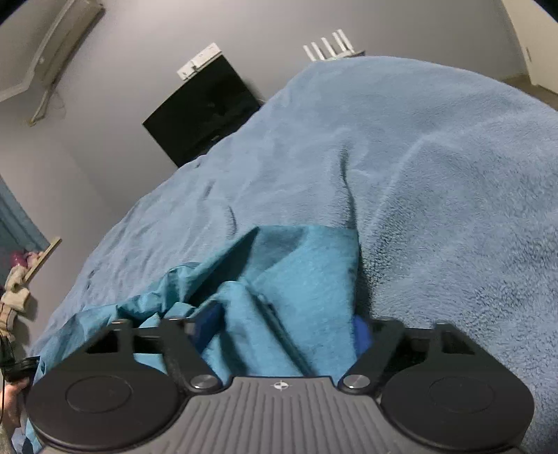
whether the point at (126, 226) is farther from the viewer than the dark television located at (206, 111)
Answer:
No.
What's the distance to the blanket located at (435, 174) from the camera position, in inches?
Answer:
6.5 in.
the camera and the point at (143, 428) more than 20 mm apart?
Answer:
Yes.
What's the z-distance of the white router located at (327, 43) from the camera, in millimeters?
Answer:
1391 mm.
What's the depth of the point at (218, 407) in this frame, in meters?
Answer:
0.048 m.
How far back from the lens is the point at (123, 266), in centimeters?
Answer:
54.0 cm.
